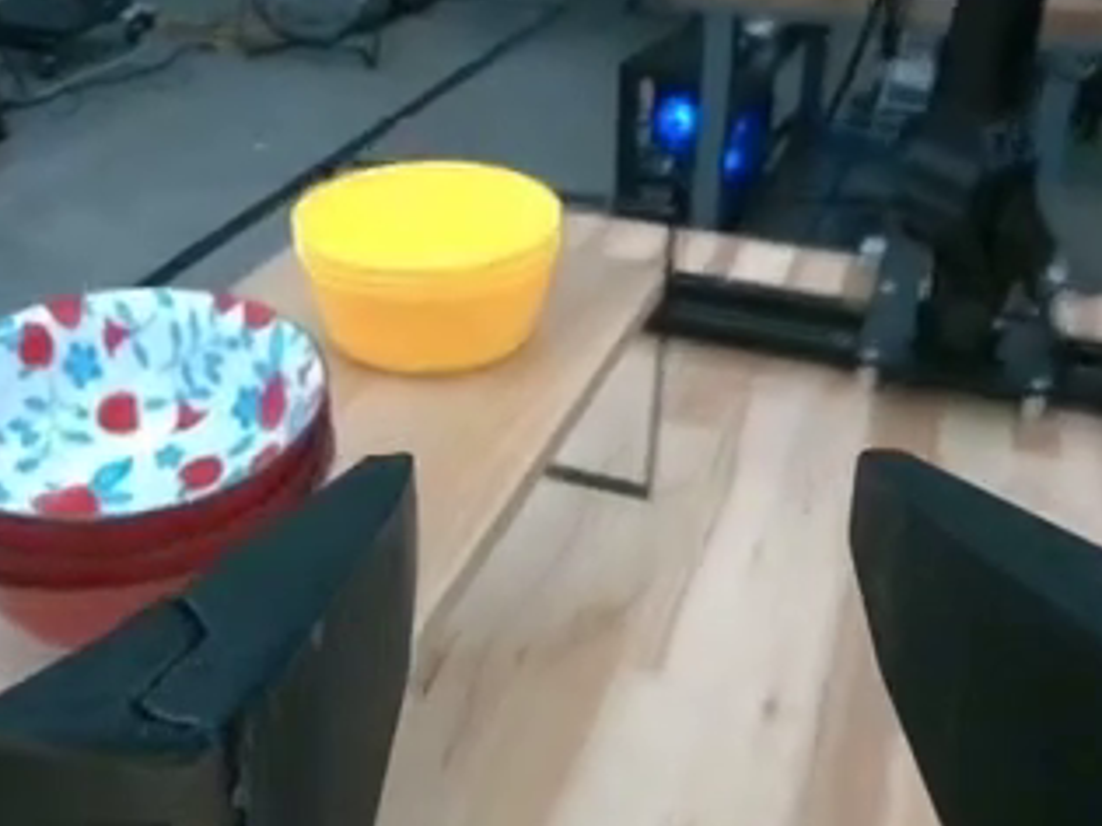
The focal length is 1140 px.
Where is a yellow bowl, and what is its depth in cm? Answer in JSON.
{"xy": [421, 215], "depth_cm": 53.1}
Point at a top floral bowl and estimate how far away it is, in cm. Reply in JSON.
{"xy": [120, 404], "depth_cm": 38.1}
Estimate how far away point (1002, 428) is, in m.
0.728
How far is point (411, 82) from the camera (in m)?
4.109
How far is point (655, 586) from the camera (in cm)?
59.5
